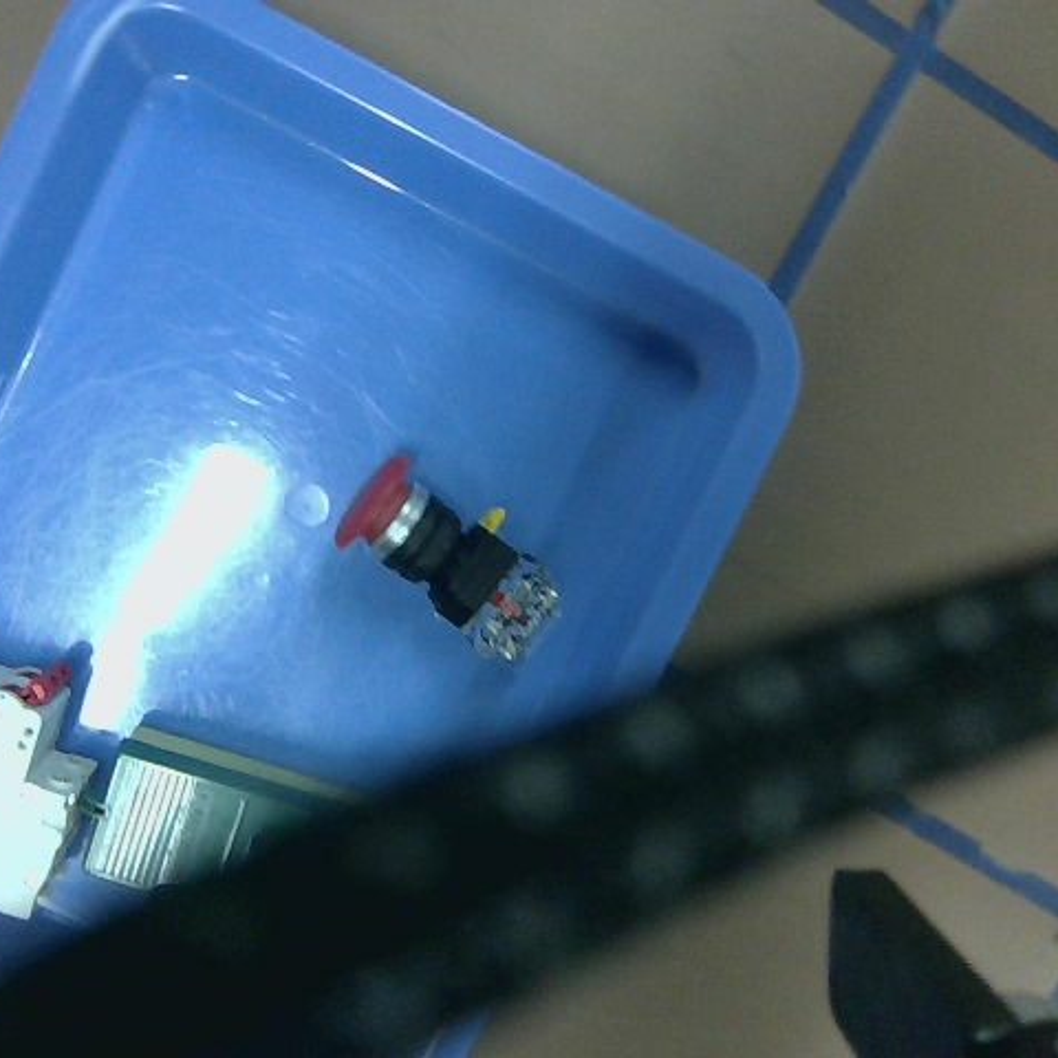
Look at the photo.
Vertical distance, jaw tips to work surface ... 0.20 meters
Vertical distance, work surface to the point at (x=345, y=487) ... 0.00 meters
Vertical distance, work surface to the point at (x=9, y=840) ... 0.04 meters
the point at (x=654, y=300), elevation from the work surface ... 0.02 meters
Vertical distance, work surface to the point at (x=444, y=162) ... 0.03 meters
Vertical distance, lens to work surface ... 0.36 meters
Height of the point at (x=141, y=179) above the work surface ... 0.00 meters
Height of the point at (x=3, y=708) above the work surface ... 0.04 meters
